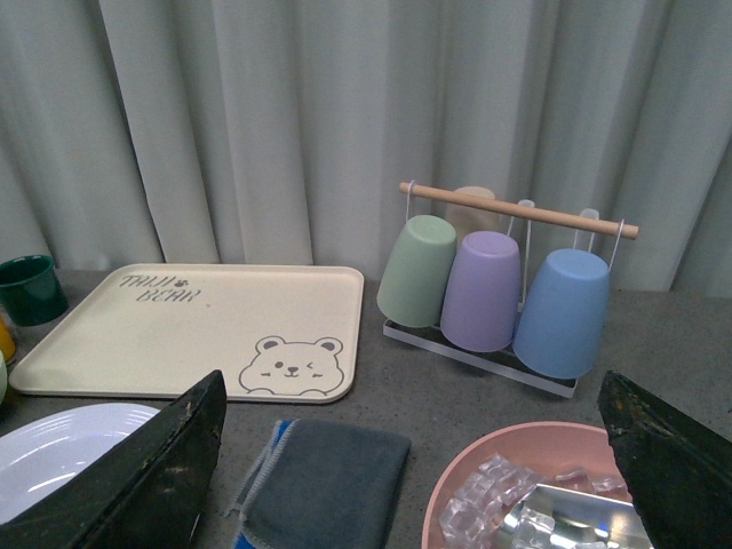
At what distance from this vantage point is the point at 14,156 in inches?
25.17

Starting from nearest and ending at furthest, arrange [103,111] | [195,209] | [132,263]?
1. [103,111]
2. [195,209]
3. [132,263]

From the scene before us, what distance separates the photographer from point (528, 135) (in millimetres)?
602

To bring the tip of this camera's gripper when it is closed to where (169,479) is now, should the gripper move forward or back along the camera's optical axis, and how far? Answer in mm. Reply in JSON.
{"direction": "back", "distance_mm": 24}

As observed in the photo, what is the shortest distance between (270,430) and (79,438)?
176 mm

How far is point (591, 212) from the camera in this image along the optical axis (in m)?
0.50

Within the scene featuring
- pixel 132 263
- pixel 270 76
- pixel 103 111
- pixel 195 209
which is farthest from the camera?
pixel 132 263

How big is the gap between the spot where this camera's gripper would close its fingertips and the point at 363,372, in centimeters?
42.8

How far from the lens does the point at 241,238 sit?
691mm

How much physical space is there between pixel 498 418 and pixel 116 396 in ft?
1.33

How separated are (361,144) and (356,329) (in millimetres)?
239

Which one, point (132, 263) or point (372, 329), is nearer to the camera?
point (372, 329)

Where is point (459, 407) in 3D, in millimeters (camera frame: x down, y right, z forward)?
(133, 96, 473)

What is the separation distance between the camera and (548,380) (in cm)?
47.9

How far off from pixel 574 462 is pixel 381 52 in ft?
1.52

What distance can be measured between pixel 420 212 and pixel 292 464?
1.074 feet

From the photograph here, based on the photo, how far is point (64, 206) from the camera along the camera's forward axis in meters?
0.68

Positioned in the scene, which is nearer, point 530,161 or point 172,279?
point 530,161

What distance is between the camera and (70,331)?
0.58m

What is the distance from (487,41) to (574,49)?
116 mm

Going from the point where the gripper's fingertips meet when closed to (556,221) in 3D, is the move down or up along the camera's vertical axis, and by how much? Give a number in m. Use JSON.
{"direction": "up", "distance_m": 0.083}

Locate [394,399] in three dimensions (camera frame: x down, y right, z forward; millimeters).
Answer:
(127, 29, 483)

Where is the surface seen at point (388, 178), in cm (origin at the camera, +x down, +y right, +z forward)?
(-13.3, 2.9, 60.2)

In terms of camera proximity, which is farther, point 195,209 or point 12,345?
point 195,209

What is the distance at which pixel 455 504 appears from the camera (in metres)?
0.30

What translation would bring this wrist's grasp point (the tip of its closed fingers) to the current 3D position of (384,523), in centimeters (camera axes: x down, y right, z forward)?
(16.7, 0.6, 25.2)

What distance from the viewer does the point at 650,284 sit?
2.201 ft
